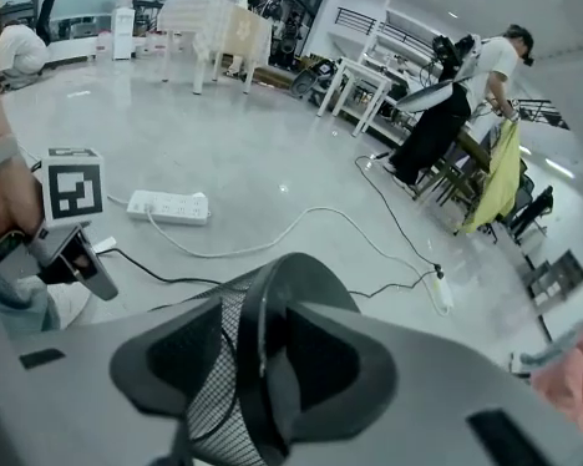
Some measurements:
Question: Which one is more in the foreground, pixel (157, 343) or pixel (138, 228)?
Answer: Pretty sure it's pixel (157, 343).

Question: Where in the image do you see a white power strip, and how far from the camera (in centimeters)?
Answer: (170, 206), 44.7 cm

Question: What's the distance to pixel (355, 282) from the camera position?
Answer: That's 61.1 cm.

